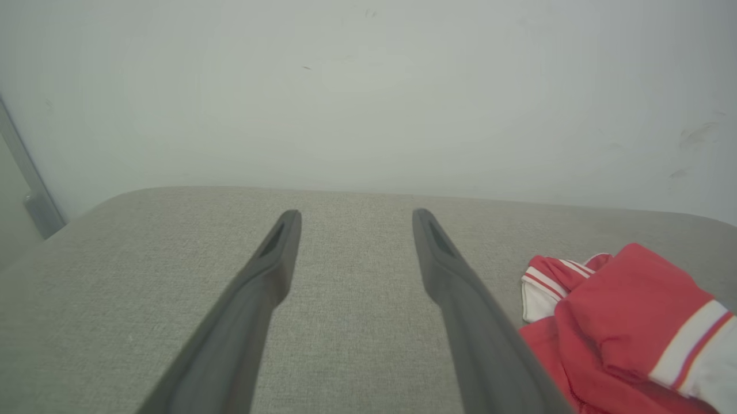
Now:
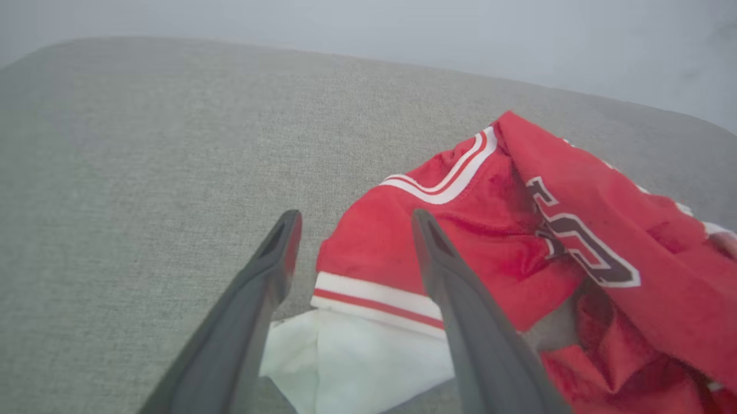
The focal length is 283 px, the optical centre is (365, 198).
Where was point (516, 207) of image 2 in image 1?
hidden
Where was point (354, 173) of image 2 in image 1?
[363, 310]
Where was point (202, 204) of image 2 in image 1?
hidden
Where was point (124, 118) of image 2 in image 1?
[175, 265]
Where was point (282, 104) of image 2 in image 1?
[304, 245]
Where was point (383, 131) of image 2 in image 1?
[389, 266]
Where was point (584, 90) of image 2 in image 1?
[576, 198]
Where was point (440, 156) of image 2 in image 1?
hidden
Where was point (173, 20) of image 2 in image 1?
[218, 168]
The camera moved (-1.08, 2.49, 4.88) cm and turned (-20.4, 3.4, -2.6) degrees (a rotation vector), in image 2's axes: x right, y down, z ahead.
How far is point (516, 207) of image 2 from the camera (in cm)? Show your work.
Match in image 1: hidden, so can't triangulate
Depth ≈ 18.3 cm
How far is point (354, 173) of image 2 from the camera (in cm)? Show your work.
Match in image 1: (363, 310)
Lens distortion: small
Corrected for the turn = (363, 310) rotated by (20.4, -3.4, 2.6) degrees = (344, 203)
Shift in y = 203 - 173 = 30 px
Pixels from centre = 203 - 198 = 5 px
Depth = (focal length * move down - pixels from centre * move ahead) / shift = (283 * 2.49 - 5 * 4.88) / 30 = (704.67 - 24.4) / 30 = 680.27 / 30 = 22.7 cm
